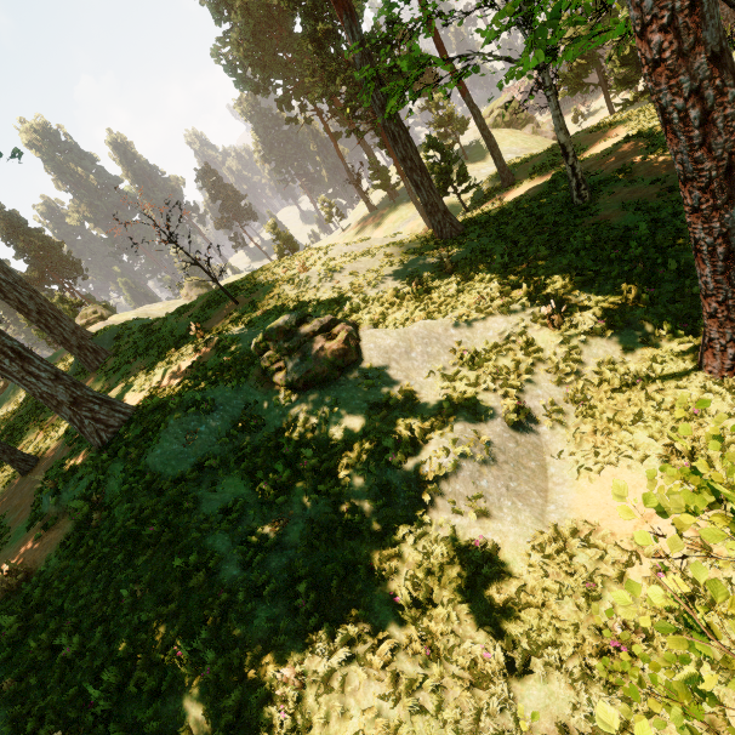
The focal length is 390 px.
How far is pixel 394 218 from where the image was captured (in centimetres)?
4786

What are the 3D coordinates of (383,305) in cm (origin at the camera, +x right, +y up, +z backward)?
(58, 226, -1396)

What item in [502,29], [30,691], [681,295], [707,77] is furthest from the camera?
[502,29]

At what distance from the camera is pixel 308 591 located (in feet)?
23.1

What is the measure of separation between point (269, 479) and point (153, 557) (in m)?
2.95

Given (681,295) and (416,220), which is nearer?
(681,295)

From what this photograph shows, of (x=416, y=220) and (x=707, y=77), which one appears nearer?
(x=707, y=77)

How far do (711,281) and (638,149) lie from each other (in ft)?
46.0

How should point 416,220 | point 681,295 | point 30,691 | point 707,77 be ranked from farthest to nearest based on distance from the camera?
1. point 416,220
2. point 681,295
3. point 30,691
4. point 707,77

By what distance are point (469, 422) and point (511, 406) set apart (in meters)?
1.01

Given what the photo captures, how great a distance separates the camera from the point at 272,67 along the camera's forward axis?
4691 cm

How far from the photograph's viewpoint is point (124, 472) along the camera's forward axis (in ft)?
36.3

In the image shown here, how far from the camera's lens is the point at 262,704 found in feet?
18.9

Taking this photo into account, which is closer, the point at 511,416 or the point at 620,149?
the point at 511,416

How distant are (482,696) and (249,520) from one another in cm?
555

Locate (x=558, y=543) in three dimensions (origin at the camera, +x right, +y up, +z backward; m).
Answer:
(3.25, -3.00, -6.65)

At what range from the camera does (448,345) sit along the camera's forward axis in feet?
35.5

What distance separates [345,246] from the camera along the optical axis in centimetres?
2154

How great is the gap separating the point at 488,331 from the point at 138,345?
1898 centimetres

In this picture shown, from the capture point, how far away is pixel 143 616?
743 cm

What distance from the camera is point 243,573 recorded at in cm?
761

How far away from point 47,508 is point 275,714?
1153cm

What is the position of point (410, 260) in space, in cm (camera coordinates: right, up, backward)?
(186, 466, -1679)
